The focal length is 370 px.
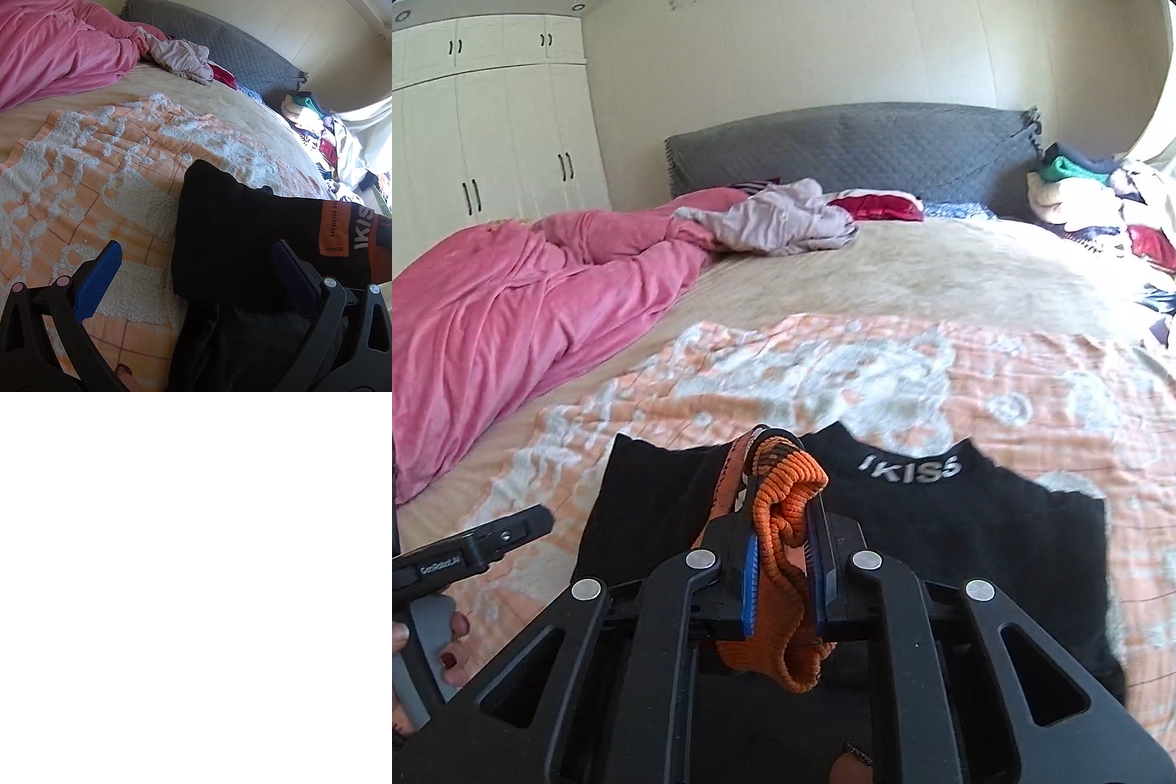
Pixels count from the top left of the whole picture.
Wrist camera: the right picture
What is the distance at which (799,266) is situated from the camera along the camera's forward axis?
95.9cm

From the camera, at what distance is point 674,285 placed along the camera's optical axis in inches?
33.52

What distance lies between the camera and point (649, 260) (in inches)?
32.12

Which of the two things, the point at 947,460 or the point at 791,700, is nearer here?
the point at 791,700

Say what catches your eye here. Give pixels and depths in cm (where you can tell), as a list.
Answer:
- headboard [845,144]: 161.8 cm
- orange cuff [785,542]

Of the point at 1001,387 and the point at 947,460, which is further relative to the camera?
the point at 1001,387

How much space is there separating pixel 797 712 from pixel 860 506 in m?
0.174

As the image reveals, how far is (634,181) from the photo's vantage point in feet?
7.421

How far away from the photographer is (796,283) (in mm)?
833

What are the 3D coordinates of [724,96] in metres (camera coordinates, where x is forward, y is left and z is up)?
(1.768, 0.370, 1.858)

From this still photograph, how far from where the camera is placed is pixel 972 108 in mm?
1334

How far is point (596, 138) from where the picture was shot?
2098 mm

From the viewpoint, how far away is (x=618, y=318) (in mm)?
689

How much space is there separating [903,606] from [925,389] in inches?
16.13

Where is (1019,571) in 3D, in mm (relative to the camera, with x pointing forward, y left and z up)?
(214, -178, -134)

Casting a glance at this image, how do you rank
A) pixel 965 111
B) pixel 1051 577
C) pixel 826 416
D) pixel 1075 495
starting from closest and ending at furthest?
pixel 1051 577
pixel 1075 495
pixel 826 416
pixel 965 111

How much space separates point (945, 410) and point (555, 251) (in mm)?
937

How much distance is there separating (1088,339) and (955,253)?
21.51 inches
